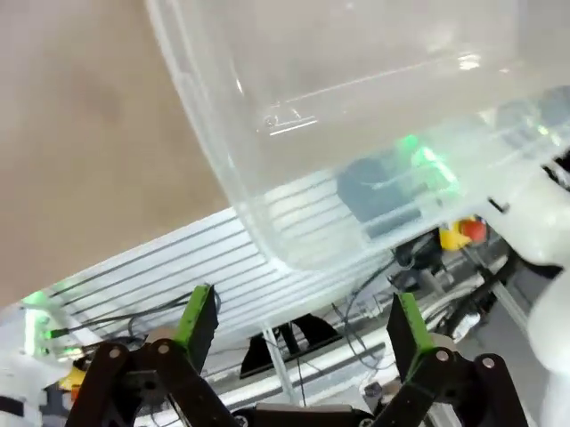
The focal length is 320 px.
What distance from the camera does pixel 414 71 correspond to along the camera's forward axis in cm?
22.2

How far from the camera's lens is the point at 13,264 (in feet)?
0.663

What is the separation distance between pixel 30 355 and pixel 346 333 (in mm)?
643

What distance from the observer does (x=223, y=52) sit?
6.74 inches

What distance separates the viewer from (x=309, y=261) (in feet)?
0.540

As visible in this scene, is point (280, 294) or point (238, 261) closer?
point (238, 261)

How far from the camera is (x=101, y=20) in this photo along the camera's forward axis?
13.1cm

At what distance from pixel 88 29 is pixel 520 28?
367mm

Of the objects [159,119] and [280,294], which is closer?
[159,119]

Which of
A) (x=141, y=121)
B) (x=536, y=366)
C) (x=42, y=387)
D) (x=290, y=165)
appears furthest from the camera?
(x=536, y=366)

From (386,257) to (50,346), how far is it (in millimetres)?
667

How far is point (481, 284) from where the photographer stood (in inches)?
27.40

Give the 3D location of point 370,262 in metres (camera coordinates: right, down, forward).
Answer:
(0.177, 0.093, 0.654)

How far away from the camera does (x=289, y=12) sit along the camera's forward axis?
167 millimetres

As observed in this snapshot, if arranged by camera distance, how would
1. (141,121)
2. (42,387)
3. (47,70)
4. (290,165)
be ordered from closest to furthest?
(47,70) → (141,121) → (290,165) → (42,387)

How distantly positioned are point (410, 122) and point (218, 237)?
1.026 ft

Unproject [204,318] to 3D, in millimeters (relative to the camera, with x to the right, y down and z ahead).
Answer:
(-33, 41, 123)

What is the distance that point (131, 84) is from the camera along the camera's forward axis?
0.163m

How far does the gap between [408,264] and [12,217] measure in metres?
0.699

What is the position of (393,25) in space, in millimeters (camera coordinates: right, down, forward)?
(77, -137, 191)

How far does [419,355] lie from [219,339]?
2.050 feet

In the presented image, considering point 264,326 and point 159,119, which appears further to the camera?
point 264,326

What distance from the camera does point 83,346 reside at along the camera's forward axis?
1.443 ft
